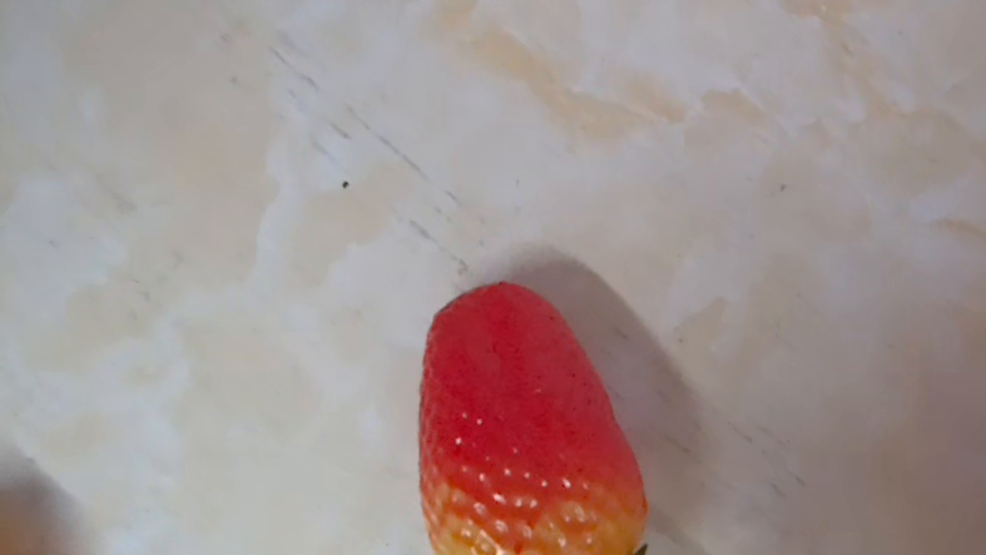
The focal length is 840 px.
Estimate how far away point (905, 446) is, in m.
0.182
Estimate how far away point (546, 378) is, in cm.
15.8
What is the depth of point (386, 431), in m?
0.177
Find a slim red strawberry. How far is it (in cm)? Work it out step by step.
Location: (530, 482)
Edges: (429, 533), (643, 490)
Size in pixels = √((643 − 429)² + (533 − 490)²) = 218 px
Physical size ≈ 3.9 cm
Depth = focal length × physical size / size in pixels = 840 × 3.9 / 218 = 15.0 cm
